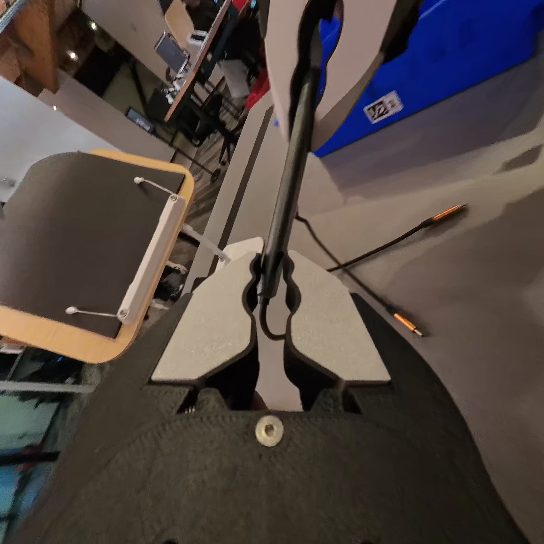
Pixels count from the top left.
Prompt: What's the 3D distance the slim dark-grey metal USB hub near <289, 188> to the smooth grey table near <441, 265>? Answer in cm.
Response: Approx. 17.8 centimeters.

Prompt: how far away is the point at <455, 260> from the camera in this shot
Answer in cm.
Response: Approx. 21.0 centimeters.

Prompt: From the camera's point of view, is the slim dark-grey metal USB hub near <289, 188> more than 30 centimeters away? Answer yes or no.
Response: No.

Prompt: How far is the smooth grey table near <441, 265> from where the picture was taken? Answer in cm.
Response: Approx. 21.7 centimeters.

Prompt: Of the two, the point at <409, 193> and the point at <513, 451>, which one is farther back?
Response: The point at <409, 193>.

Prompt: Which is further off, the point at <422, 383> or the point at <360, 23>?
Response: The point at <360, 23>.

